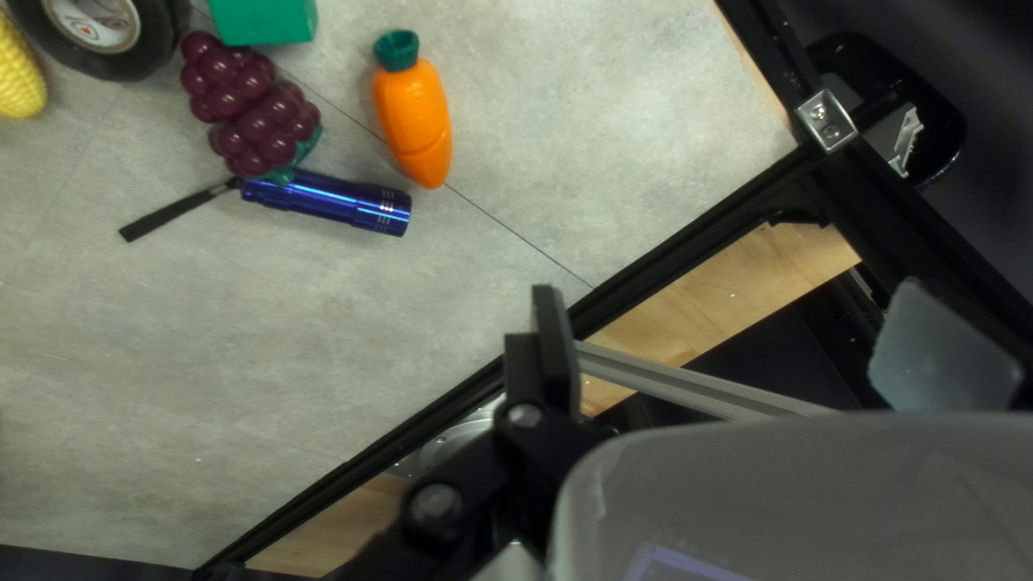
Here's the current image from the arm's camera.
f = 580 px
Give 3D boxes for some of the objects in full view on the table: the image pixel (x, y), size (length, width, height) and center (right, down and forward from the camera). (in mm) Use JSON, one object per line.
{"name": "orange toy carrot", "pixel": [410, 104], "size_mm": [73, 31, 32], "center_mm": [-49, -89, 285]}

